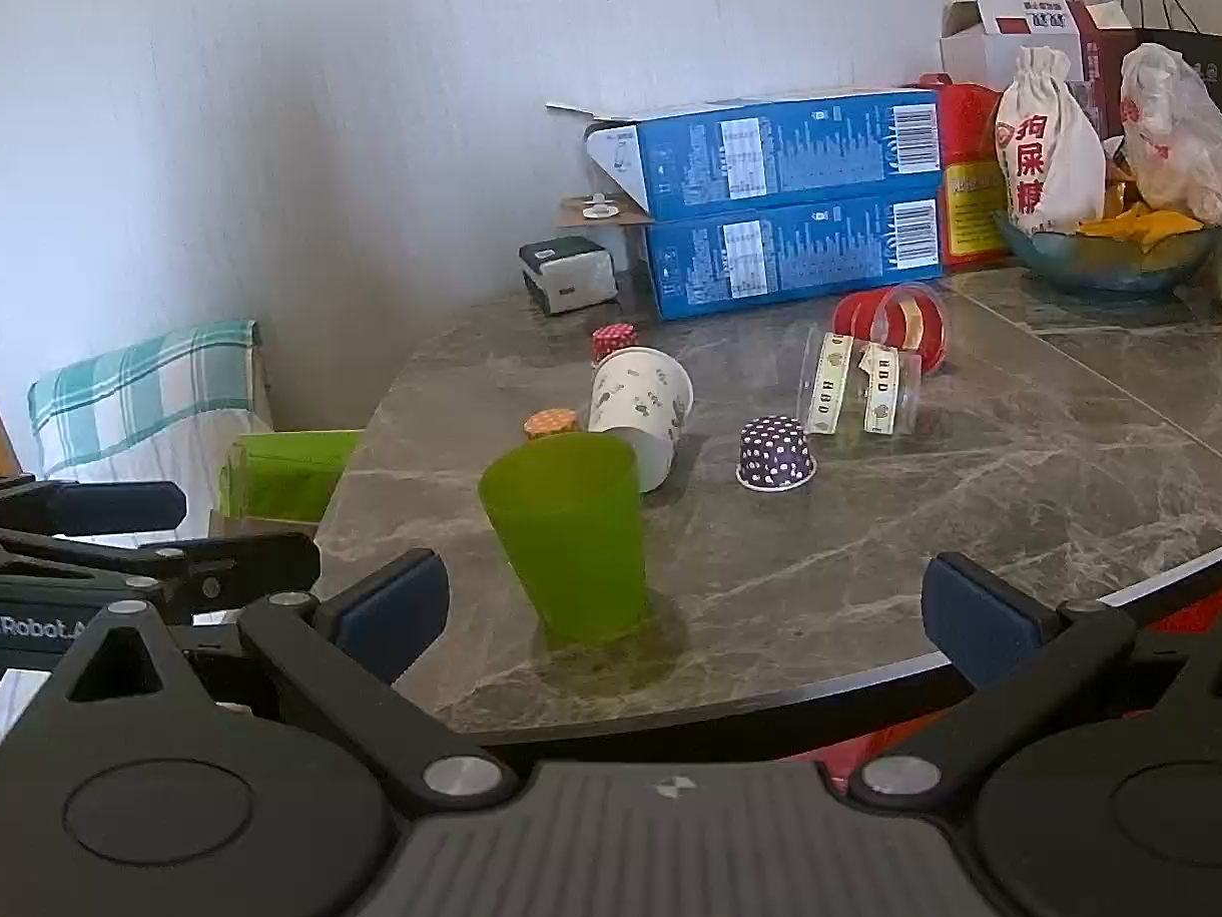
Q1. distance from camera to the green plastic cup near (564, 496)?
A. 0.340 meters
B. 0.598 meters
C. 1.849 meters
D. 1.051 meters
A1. A

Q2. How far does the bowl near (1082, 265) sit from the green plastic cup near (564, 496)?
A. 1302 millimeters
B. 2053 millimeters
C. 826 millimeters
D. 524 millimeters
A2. D

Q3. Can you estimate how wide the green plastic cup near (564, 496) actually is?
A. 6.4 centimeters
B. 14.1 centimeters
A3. A

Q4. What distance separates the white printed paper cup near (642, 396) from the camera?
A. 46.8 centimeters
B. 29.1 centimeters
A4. A

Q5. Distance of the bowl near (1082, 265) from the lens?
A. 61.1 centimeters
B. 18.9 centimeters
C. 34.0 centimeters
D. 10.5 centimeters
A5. A

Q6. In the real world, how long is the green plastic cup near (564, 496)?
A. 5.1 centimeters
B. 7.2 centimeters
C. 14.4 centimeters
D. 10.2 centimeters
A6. D

